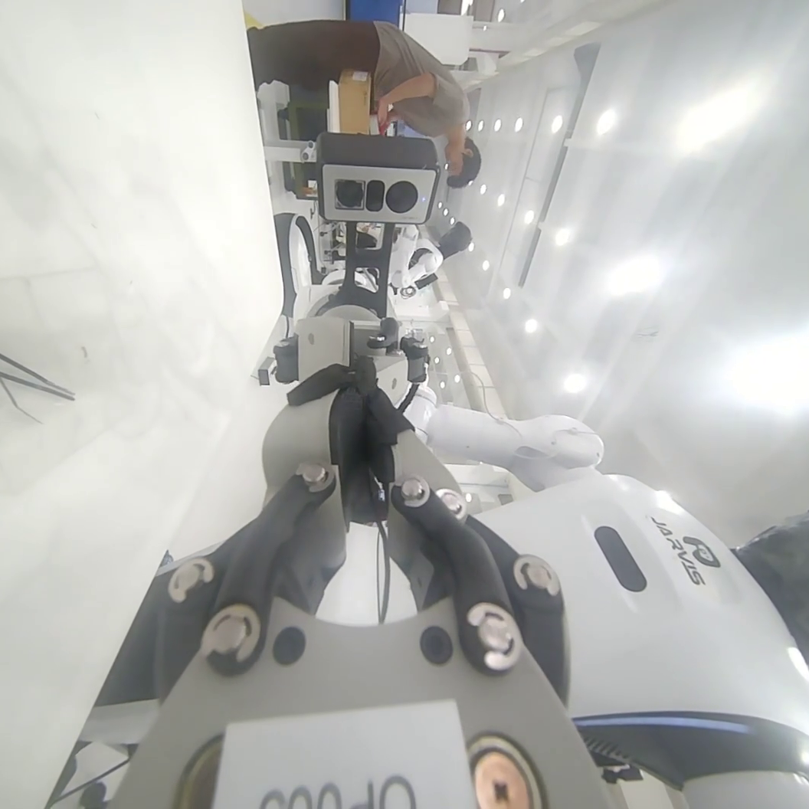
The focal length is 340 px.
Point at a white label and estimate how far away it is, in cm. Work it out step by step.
Pixel: (402, 757)
Opposite edges: (220, 764), (466, 753)
Size in the image = √((466 - 220)² + (764 - 753)²) = 246 px
Actual size ≈ 3.2 cm
Depth = focal length × actual size / size in the image = 340 × 3.2 / 246 = 4.4 cm
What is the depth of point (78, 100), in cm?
23.1
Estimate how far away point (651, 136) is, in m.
3.914
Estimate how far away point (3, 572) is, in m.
0.190
